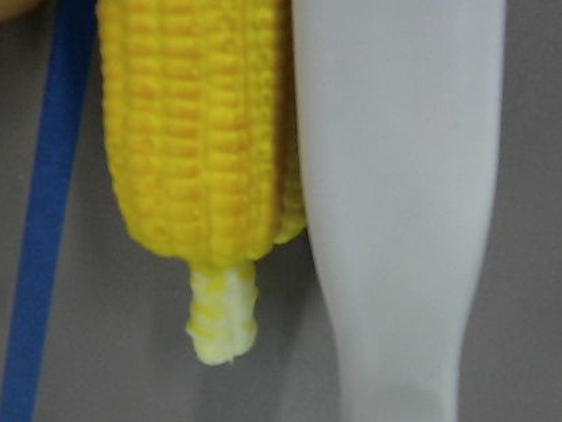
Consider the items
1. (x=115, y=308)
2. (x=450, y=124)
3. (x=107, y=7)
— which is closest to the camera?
(x=450, y=124)

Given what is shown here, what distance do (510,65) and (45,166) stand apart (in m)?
0.131

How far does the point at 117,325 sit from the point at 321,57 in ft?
0.390

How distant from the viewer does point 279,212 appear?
136 mm

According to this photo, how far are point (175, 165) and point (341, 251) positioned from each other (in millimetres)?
39

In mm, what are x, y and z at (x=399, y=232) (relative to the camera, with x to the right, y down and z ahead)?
(21, 4, 109)

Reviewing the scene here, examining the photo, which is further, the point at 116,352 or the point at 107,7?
the point at 116,352

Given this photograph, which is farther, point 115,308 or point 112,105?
point 115,308

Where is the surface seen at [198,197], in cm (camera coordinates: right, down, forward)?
(-1.7, -0.3, 12.8)

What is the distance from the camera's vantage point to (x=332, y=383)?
0.202m

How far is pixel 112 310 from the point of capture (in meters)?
0.191

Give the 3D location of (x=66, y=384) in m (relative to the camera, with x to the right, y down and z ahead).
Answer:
(-0.065, 0.053, 0.198)

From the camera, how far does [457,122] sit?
10.4 centimetres

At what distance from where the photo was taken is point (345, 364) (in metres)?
0.118

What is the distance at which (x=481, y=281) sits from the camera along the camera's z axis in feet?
0.624

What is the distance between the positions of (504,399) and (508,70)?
0.359 feet

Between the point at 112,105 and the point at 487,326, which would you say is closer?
the point at 112,105

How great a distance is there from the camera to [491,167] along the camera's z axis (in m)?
0.110

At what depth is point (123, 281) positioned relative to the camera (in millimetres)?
188

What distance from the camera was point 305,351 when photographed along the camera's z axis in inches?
7.80

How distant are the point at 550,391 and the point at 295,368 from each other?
0.087 metres

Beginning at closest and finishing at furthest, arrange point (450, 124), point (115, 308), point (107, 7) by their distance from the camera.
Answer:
point (450, 124) → point (107, 7) → point (115, 308)

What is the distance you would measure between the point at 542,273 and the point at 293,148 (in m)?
0.103
